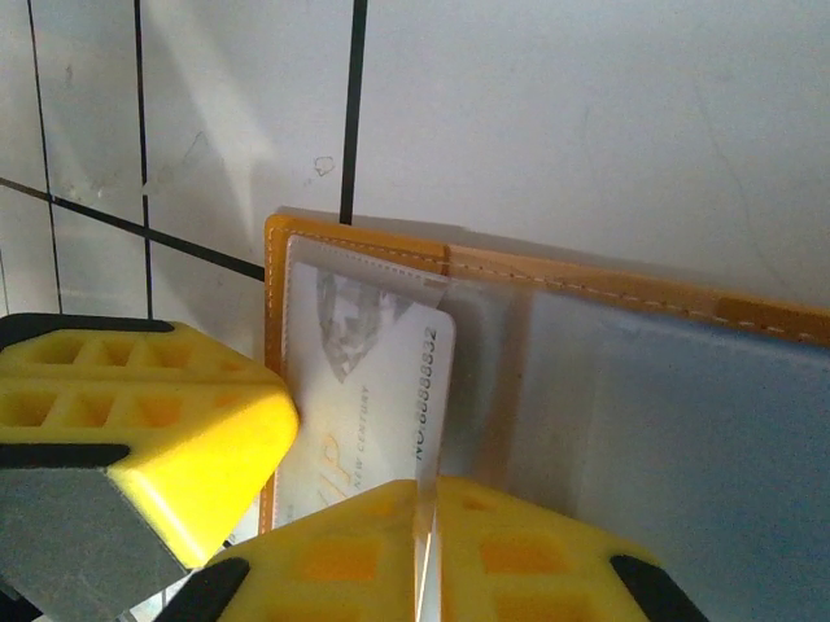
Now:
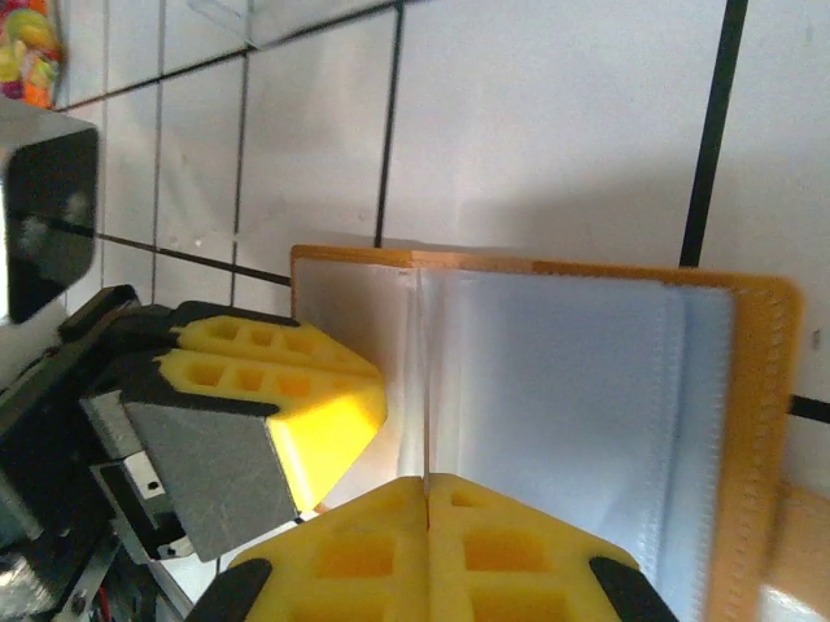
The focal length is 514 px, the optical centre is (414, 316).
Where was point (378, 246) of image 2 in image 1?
[350, 220]
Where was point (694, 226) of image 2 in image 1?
out of view
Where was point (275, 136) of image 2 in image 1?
[187, 39]
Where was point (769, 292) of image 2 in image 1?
out of view
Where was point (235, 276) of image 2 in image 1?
[149, 244]
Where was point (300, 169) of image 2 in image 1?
[225, 91]
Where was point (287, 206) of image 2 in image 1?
[210, 148]
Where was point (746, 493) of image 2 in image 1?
out of view
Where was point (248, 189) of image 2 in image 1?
[156, 120]
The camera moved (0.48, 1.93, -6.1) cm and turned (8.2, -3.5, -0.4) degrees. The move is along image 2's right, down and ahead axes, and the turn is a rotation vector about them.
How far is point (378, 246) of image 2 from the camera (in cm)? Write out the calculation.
Match in image 1: (350, 220)
Lens distortion: small
Without the rotation = (350, 220) rotated by (-8.2, 3.5, 0.4) degrees = (383, 295)
Disparity in y = 295 − 246 = 49 px
Pixels from centre = 295 − 316 = -21 px
Depth = (focal length × move down − pixels from centre × move ahead) / disparity = (514 × 1.93 − (-21) × (-6.1)) / 49 = (992.02 − 128.1) / 49 = 863.92 / 49 = 17.6 cm
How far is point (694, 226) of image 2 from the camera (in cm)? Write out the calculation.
Match in image 1: out of view, so can't triangulate
Estimated depth ≈ 11.0 cm
